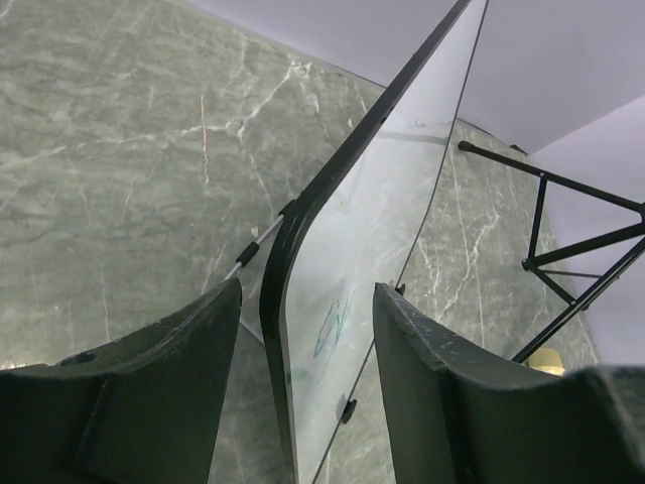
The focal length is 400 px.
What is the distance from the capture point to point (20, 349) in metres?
0.254

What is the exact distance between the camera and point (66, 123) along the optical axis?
1.059 feet

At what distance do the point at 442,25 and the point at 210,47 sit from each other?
327mm

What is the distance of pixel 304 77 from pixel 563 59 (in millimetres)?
494

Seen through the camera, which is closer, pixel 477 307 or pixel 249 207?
pixel 249 207

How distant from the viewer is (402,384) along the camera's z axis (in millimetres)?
96

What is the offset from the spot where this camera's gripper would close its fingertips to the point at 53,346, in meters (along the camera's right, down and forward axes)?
(-0.176, 0.052, 0.116)

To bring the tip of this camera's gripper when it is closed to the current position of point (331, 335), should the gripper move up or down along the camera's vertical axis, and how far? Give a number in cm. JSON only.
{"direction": "down", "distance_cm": 2.5}

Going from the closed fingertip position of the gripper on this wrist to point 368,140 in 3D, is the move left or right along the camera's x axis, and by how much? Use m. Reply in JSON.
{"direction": "right", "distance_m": 0.022}

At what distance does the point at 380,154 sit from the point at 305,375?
0.308 feet

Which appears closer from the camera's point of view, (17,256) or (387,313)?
(387,313)

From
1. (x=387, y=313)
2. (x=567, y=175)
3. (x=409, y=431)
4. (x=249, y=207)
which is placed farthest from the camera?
(x=567, y=175)

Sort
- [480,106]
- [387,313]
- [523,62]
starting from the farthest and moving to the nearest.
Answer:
[480,106], [523,62], [387,313]

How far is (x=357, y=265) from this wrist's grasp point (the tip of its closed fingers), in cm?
4.9

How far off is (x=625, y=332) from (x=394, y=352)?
3.099ft

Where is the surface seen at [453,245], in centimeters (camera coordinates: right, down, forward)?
(20.6, 0.1, 61.4)

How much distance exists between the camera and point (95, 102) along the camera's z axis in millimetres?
344

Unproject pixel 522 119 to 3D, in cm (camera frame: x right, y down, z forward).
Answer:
(44.3, -27.5, 86.0)

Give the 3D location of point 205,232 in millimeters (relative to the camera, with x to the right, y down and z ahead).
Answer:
(-107, -11, 365)

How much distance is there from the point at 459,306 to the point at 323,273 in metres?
0.484

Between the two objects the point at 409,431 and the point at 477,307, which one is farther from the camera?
the point at 477,307

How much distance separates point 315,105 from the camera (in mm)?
531

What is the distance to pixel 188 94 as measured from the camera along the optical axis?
1.344 feet

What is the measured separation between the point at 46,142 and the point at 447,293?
49.5 centimetres

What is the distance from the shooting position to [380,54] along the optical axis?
60.9 cm

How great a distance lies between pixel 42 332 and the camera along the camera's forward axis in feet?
0.869

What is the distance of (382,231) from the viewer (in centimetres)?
23.9
